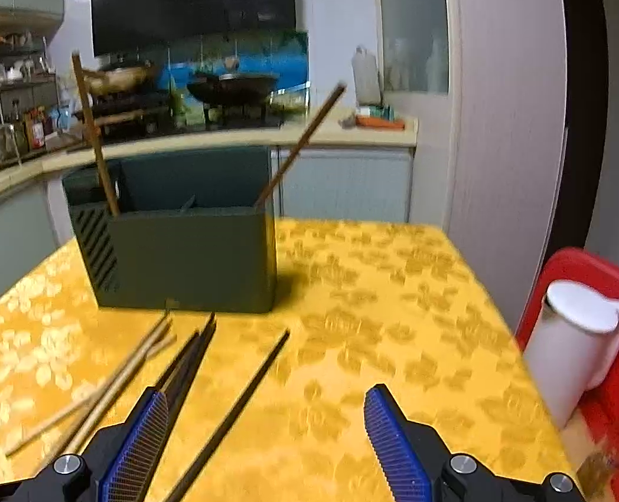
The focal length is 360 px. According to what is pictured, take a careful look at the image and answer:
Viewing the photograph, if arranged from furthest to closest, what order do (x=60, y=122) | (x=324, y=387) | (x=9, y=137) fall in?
(x=60, y=122)
(x=9, y=137)
(x=324, y=387)

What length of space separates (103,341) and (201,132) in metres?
0.838

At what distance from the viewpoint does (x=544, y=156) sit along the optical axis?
28.40 inches

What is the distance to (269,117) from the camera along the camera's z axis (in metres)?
1.298

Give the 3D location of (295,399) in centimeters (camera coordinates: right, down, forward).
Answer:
(-1.0, 11.3, 26.1)

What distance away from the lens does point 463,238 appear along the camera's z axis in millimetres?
814

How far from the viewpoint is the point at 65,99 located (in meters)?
1.343

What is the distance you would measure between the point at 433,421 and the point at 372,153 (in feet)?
2.829

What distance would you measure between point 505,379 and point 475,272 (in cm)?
62.8

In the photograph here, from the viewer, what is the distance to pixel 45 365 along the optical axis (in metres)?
0.274

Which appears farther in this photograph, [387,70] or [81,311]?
[387,70]

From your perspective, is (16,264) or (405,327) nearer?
(405,327)

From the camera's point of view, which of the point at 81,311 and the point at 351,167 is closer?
the point at 81,311

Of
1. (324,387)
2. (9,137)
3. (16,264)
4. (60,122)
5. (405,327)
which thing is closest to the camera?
(324,387)

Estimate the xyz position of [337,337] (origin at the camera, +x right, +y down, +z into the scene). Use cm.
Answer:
(2.7, 7.9, 33.2)

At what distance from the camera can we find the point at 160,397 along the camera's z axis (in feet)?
0.332

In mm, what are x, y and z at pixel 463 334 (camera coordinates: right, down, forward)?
(157, 78, 337)

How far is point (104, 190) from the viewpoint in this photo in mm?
304

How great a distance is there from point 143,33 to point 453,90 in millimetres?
1195

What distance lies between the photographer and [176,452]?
0.209 m

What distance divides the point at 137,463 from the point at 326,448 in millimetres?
173

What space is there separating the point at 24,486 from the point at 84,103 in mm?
314

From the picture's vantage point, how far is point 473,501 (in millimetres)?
59
